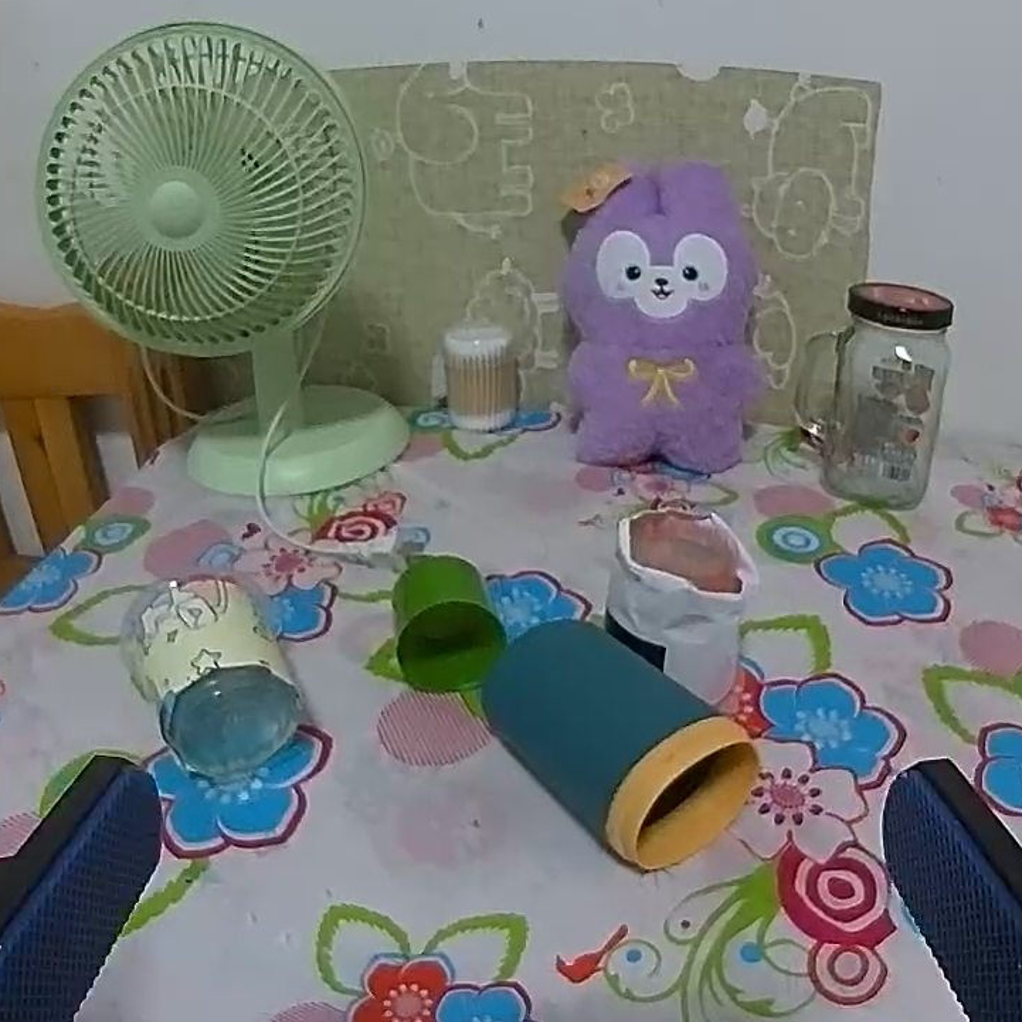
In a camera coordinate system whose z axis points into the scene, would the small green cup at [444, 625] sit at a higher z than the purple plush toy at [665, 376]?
no
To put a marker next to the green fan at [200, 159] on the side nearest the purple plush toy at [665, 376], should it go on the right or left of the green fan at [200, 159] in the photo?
right
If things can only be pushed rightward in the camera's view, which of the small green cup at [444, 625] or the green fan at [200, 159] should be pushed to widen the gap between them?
the small green cup
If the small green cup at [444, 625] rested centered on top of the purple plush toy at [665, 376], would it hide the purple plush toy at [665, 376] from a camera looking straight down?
no
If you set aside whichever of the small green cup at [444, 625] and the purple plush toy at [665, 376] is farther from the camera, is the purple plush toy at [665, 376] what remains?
no
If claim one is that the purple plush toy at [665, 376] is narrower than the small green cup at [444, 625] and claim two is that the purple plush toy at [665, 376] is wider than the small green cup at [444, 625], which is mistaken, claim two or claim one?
claim one
